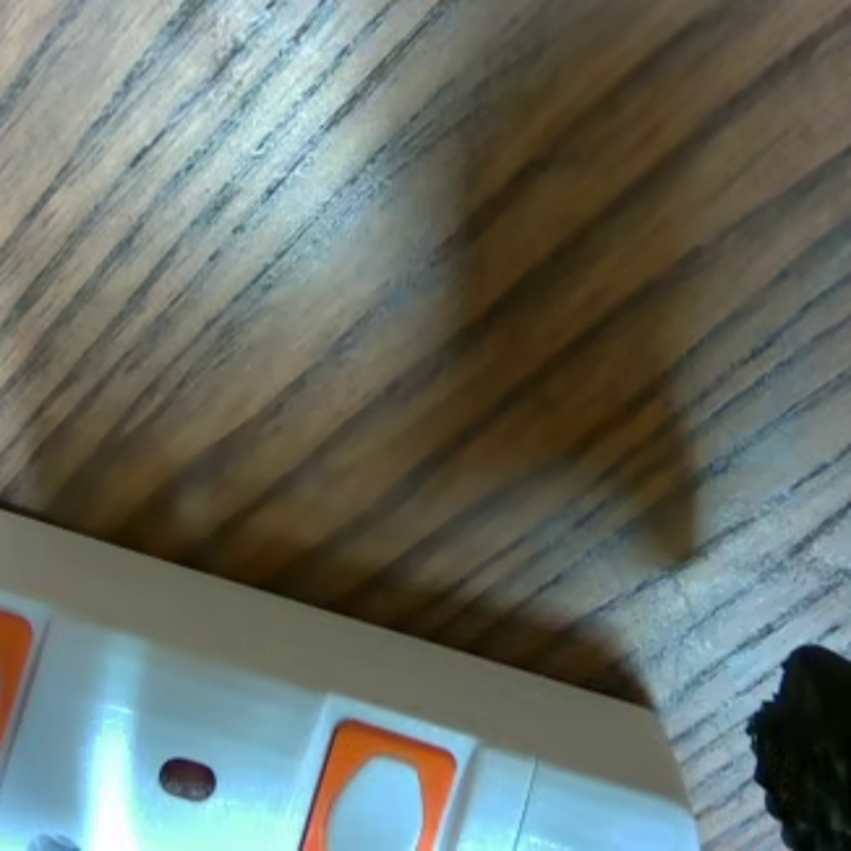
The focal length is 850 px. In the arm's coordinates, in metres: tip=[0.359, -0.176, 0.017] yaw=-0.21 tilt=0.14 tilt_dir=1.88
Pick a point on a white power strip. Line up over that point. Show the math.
White power strip: at (210, 719)
Spot straight below the gripper: (379, 579)
Error right in the image ≈ -0.019 m
Error up in the image ≈ -0.008 m
Image right, in the arm's axes = (cos(yaw), sin(yaw)) = (cos(-0.21), sin(-0.21)) = (0.978, -0.208)
Image up, in the arm's axes = (-sin(yaw), cos(yaw)) = (0.208, 0.978)
Move = error right × image right + error up × image up = -0.019 × (0.978, -0.208) + (-0.008) × (0.208, 0.978) = (-0.020, -0.004) m
Goal = tip + move = (0.359, -0.176) + (-0.020, -0.004) = (0.339, -0.180) m
Distance to move = √((-0.020)² + (-0.004)²) = 0.02040 m
Already lined up (within 0.02 m)? 0.02040 ≥ 0.02, so no
